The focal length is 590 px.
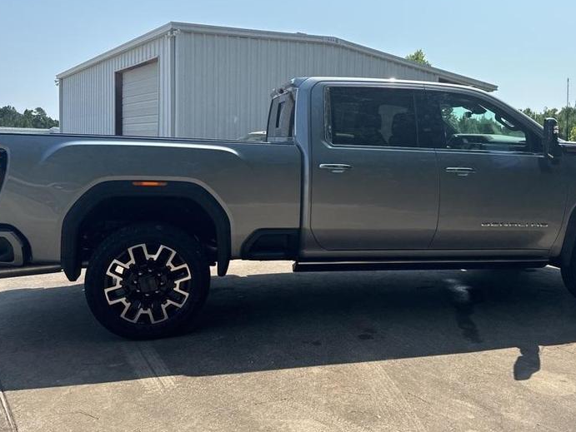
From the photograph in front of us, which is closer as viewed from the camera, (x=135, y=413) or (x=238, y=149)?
(x=135, y=413)

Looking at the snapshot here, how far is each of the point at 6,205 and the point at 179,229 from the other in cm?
119

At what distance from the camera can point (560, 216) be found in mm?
5009

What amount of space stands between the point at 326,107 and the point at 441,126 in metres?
1.01

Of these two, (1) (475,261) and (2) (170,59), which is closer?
(1) (475,261)

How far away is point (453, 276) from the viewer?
22.2ft

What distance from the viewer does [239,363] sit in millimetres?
4051

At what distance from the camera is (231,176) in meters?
4.40

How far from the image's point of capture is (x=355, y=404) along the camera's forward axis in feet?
11.2

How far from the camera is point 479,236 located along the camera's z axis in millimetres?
4924

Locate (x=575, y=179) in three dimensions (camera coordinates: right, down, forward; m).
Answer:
(2.51, -0.32, 5.00)

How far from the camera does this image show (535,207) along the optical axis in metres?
4.94

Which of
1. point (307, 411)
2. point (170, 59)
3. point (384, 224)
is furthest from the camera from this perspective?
point (170, 59)

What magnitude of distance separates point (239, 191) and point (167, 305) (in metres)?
1.00

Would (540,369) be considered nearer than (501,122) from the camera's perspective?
Yes

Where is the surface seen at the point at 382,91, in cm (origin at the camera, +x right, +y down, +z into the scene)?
(79, -105, 487)

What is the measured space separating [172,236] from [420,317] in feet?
7.32

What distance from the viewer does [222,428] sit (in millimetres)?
3152

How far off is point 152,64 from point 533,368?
12117 millimetres

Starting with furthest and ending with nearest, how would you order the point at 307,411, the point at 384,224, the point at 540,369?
the point at 384,224
the point at 540,369
the point at 307,411

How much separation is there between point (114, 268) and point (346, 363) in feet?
5.82

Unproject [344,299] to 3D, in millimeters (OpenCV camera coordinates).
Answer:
(550, 803, 5704)

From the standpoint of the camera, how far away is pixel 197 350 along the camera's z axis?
4295mm
